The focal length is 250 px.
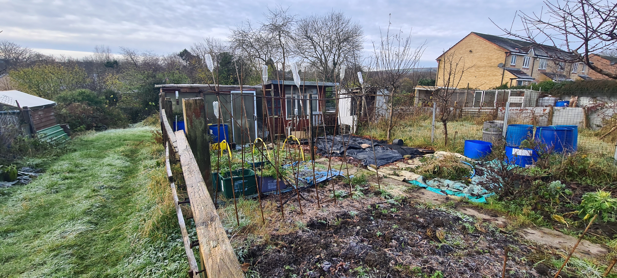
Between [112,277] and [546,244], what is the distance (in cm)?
424

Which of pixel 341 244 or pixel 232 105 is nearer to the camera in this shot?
pixel 341 244

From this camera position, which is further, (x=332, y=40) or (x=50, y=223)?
(x=332, y=40)

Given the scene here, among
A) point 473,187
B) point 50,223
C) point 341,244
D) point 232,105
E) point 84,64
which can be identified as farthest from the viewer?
point 84,64

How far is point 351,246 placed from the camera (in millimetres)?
2561

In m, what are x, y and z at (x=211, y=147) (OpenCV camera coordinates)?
(-2.38, 0.22, 6.26)

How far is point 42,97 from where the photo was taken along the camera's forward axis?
11.2m

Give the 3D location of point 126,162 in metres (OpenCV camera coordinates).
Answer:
(-4.13, 0.53, 5.77)

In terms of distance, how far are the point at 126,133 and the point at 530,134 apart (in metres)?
12.6

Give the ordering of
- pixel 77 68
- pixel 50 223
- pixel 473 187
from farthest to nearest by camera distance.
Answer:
pixel 77 68 > pixel 473 187 > pixel 50 223

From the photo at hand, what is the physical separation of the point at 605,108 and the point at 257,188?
1264cm

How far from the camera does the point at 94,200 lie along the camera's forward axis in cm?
362

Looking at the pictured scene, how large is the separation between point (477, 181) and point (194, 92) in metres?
7.65

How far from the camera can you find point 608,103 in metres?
9.45

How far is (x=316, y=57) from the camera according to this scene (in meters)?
17.7

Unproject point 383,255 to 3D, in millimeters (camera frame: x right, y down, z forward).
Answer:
(708, 1099, 2404)

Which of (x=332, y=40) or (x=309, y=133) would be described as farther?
(x=332, y=40)

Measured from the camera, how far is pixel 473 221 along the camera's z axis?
315 cm

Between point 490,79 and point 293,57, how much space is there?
60.0ft

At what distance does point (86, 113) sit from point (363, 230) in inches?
504

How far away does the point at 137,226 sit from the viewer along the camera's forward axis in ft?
9.39

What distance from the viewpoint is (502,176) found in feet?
11.8

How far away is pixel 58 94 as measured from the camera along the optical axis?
38.9 ft
